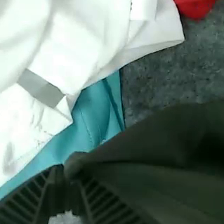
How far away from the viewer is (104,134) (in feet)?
0.620

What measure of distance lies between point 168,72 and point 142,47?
29 mm

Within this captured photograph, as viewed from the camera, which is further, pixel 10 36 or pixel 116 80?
pixel 116 80

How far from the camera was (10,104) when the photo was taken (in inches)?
5.91

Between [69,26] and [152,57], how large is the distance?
2.78 inches

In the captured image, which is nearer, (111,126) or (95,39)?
(95,39)

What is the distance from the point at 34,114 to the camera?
0.155 meters

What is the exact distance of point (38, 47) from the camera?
0.144m

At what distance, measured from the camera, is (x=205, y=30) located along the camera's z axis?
0.658 ft

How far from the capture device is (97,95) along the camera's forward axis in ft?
0.604

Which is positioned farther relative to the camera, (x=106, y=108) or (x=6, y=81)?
(x=106, y=108)

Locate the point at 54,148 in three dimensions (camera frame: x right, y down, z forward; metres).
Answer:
(-0.032, 0.020, 0.174)

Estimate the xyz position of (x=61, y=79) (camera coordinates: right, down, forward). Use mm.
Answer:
(-25, -16, 154)

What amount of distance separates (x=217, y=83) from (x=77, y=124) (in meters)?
0.092

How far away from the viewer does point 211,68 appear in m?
0.203

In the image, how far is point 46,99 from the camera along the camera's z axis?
157mm

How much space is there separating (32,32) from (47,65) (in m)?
0.019
